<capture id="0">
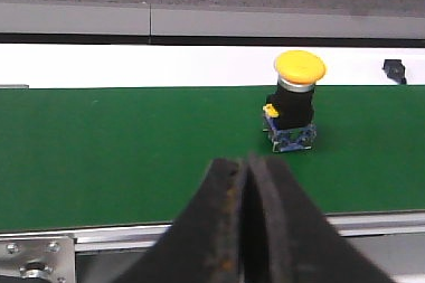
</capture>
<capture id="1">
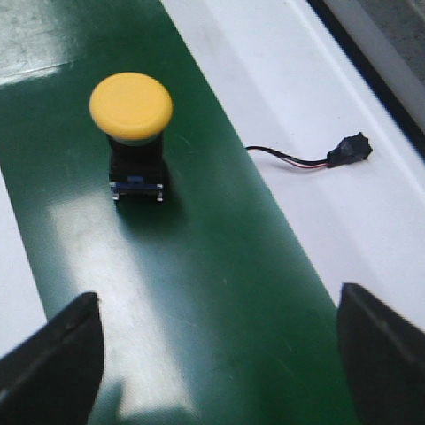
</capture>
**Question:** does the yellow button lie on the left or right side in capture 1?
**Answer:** left

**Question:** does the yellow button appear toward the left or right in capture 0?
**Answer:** right

